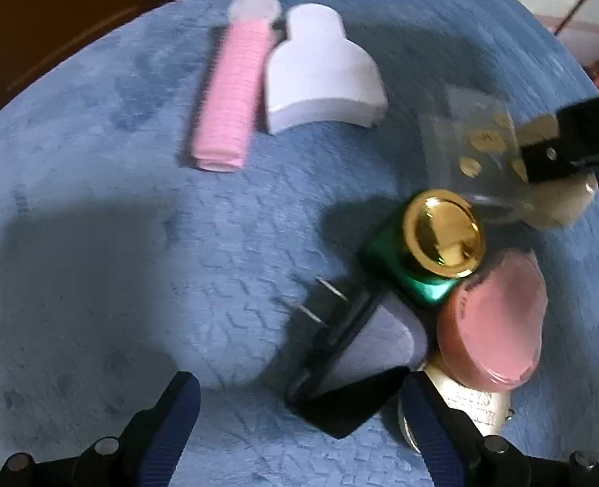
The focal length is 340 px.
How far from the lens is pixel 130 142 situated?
15.3 cm

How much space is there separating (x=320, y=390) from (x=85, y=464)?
3.15 inches

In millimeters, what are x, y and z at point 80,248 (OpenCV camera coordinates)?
(-105, -1, 139)

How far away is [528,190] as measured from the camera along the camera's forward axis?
0.404 feet

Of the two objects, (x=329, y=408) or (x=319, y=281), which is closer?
(x=329, y=408)

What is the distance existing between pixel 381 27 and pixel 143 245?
184 millimetres

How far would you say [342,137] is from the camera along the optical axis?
0.505 feet

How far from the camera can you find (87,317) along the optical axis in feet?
0.429

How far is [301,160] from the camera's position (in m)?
0.150

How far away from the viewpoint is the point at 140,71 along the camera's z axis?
16.5cm

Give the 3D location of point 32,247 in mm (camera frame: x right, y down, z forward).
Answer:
(-142, -4, 139)

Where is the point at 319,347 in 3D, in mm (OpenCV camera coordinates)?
(7, 37, 119)

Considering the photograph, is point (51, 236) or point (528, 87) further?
point (528, 87)

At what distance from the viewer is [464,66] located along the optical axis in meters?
0.170

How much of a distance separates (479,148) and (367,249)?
0.066 m

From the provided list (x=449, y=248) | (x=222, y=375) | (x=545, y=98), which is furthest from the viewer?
(x=545, y=98)

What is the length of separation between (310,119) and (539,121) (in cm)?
11.5

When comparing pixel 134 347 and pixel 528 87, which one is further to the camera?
pixel 528 87

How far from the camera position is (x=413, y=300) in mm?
117

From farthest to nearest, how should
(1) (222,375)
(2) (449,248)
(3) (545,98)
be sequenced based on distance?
(3) (545,98) > (1) (222,375) > (2) (449,248)

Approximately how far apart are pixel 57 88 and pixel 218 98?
0.442 feet

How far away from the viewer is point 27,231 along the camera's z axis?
5.54 inches

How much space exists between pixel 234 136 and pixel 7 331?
6.17 inches
